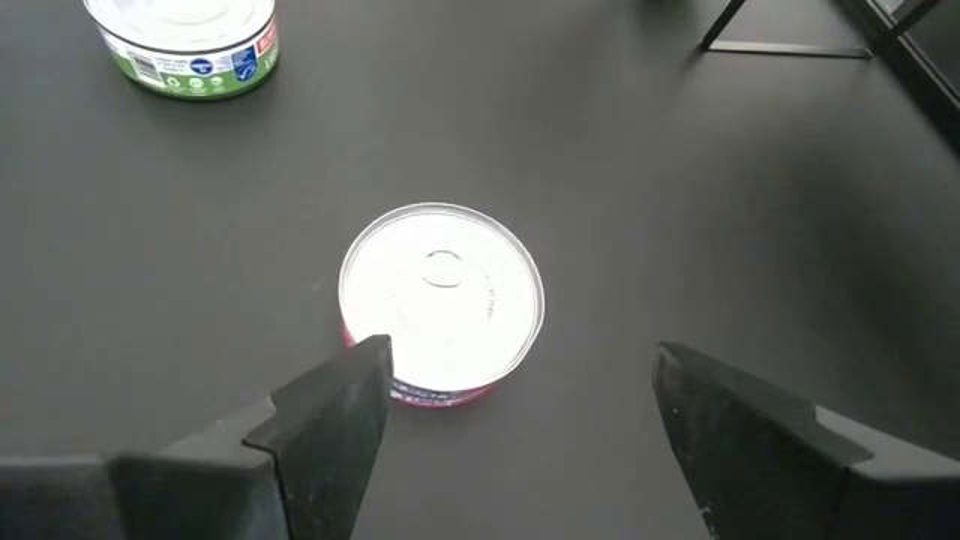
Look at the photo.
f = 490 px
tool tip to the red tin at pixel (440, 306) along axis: 9 cm.
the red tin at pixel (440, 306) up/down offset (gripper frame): Down: 3 cm.
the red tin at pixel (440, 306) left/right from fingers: Left: 3 cm.
